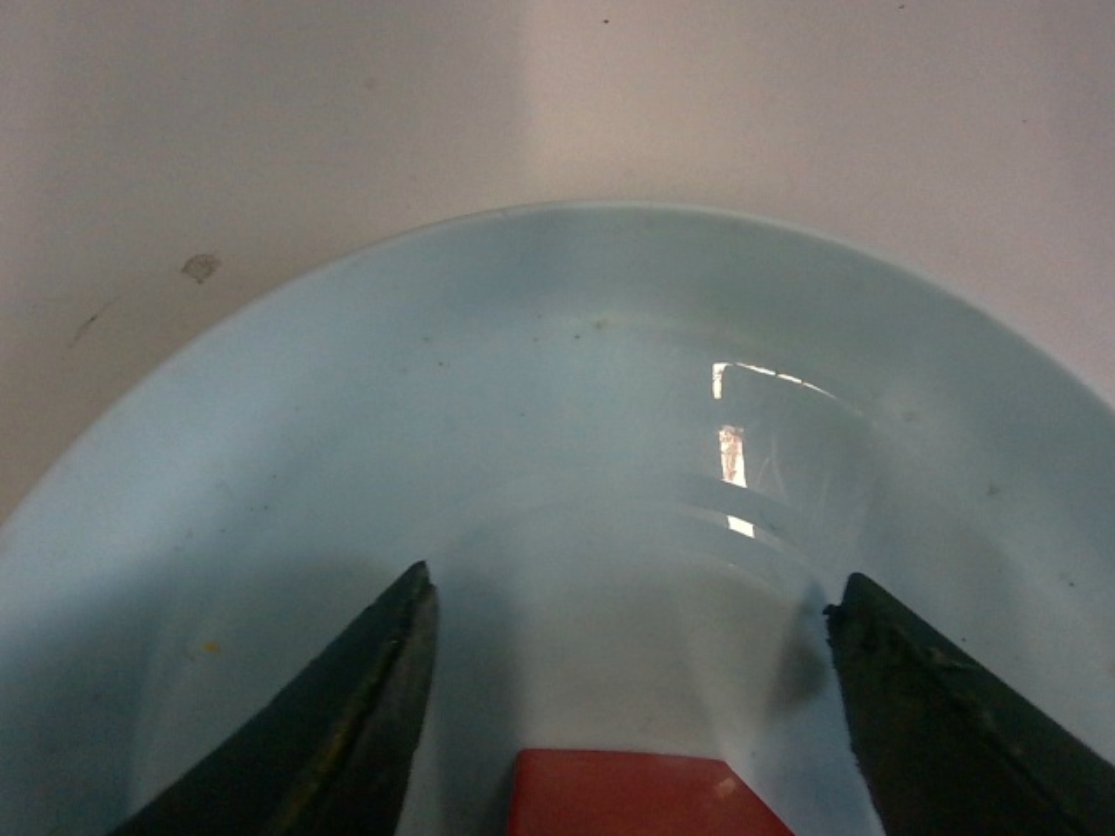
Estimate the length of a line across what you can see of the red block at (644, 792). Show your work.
True span: about 3.4 cm
Endpoints: (511, 792), (751, 792)
Span in the image = 751 - 511 = 240 px
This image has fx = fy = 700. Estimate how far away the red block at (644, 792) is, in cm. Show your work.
Distance from the camera = focal length * true span / span in the image = 700 * 3.4 / 240 = 9.9 cm
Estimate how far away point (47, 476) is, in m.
0.09
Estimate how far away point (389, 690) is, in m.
0.08
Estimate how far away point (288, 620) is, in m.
0.10
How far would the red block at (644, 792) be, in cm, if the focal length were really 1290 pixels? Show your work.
Distance from the camera = focal length * true span / span in the image = 1290 * 3.4 / 240 = 18.3 cm
